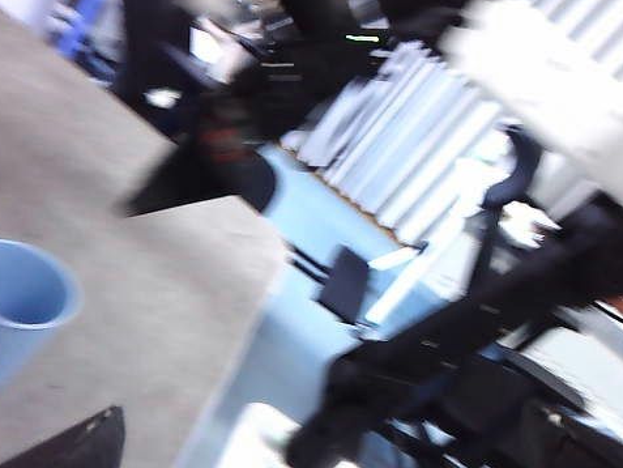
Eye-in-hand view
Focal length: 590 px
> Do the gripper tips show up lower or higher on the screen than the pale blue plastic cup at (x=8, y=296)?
lower
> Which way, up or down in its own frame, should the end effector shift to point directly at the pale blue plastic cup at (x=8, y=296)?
down
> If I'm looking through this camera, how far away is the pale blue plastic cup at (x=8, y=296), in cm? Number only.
45.0
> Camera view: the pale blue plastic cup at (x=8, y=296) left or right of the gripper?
left
